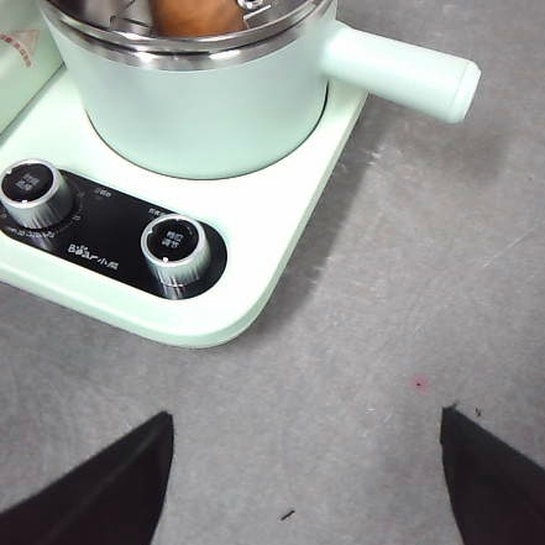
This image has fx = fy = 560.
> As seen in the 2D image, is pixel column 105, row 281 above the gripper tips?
Yes
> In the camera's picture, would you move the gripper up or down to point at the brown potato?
Up
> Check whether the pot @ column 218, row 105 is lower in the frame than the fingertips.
No
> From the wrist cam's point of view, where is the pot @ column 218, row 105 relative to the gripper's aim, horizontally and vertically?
4.4 cm to the left, 6.0 cm up
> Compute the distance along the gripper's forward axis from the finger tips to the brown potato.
22.5 cm
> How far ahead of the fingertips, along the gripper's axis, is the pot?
18.9 cm
